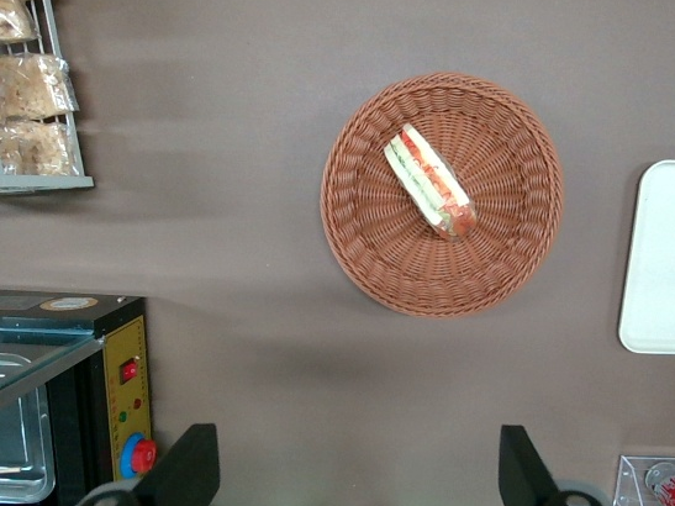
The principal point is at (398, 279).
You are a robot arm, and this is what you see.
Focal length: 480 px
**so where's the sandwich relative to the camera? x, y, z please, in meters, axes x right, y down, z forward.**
(0.034, -0.109, 0.529)

